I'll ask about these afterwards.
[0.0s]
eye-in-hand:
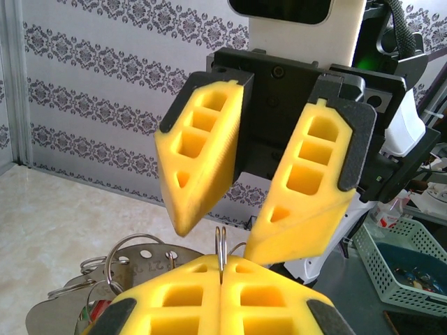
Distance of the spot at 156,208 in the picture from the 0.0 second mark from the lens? I'd estimate 79 cm.
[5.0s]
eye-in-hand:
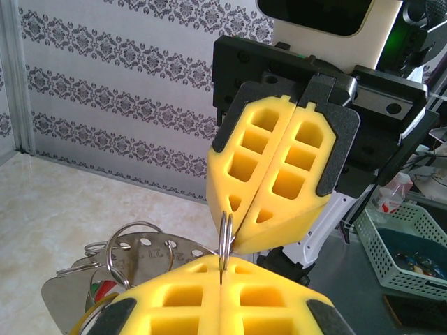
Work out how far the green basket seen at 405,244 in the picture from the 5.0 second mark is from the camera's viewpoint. I'd estimate 83 cm.
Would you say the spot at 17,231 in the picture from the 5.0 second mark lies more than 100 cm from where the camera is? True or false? false
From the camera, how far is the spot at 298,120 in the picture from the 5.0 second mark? Roughly 12 cm from the viewpoint.
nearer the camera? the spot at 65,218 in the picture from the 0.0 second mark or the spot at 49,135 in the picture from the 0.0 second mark Going with the spot at 65,218 in the picture from the 0.0 second mark.
